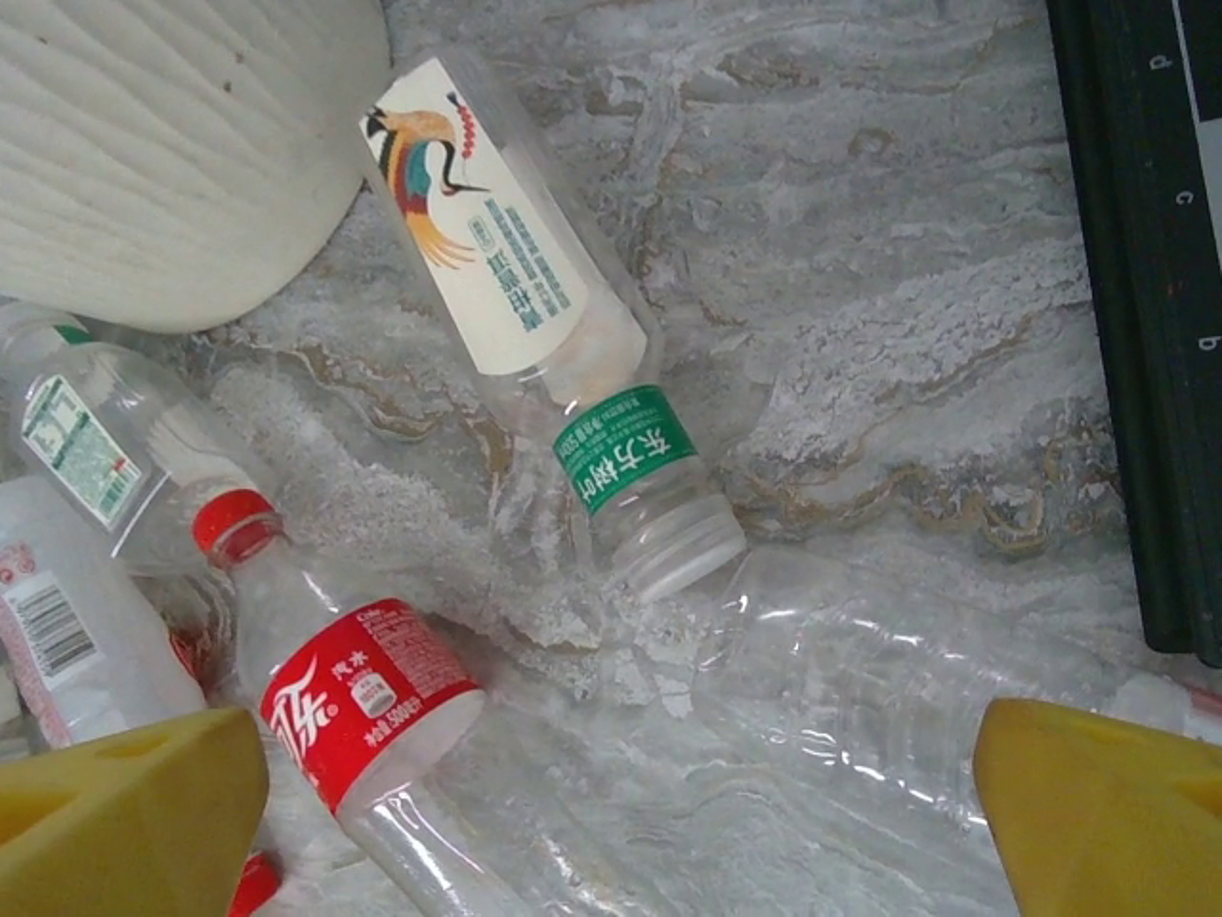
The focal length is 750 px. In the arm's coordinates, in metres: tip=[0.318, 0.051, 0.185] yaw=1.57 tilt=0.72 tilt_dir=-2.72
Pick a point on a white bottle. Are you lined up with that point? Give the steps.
White bottle: at (558, 335)
Going straight down, the gripper lands at: (794, 658)
Error right in the picture: about -0.055 m
Error up in the picture: about 0.098 m
Picture right, in the arm's axes = (cos(yaw), sin(yaw)) = (cos(1.57), sin(1.57)) = (0.001, 1.000)
Picture up, in the arm's axes = (-sin(yaw), cos(yaw)) = (-1.000, 0.001)
Move = error right * picture right + error up * picture up = -0.055 * (0.001, 1.000) + 0.098 * (-1.000, 0.001) = (-0.098, -0.055) m
Goal = tip + move = (0.318, 0.051) + (-0.098, -0.055) = (0.220, -0.004) m
Length of the move = sqrt((-0.098)^2 + (-0.055)^2) = 0.112 m
Lined up (within 0.02 m)? 0.112 >= 0.02, so no
